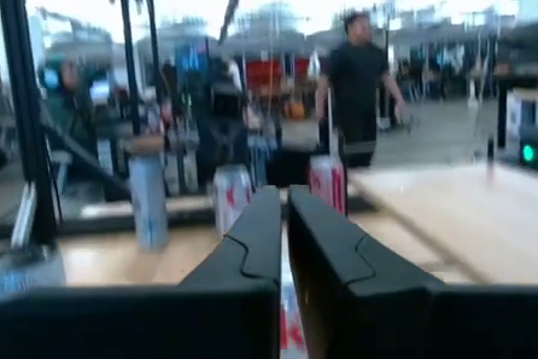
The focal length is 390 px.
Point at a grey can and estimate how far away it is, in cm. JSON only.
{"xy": [146, 167], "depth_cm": 65.3}
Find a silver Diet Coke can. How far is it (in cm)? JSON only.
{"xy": [232, 185], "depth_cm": 64.8}
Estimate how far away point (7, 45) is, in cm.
70.9
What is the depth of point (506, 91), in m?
4.059
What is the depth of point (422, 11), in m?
4.890
